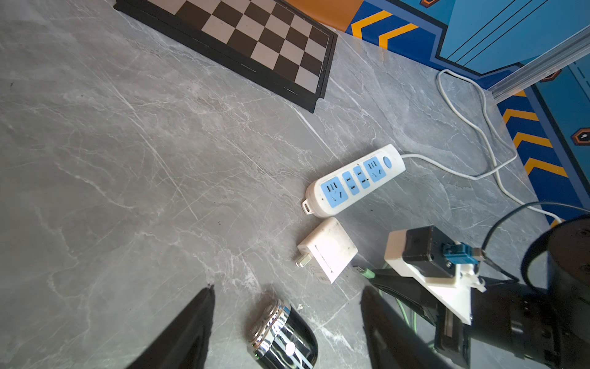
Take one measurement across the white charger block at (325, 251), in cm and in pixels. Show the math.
True span ≈ 5.6 cm
Endpoints: (309, 234), (342, 269)
Span in pixels = √((342 − 309)² + (269 − 234)²) = 48 px
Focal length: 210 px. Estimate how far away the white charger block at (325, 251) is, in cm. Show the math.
Distance from the camera = focal length × true span ÷ span in pixels = 210 × 5.6 ÷ 48 = 24.5 cm
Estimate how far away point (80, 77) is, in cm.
24.1
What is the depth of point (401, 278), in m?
0.25
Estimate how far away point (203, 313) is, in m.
0.07
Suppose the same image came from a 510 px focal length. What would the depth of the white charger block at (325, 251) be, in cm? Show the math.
Distance from the camera = focal length × true span ÷ span in pixels = 510 × 5.6 ÷ 48 = 59.5 cm
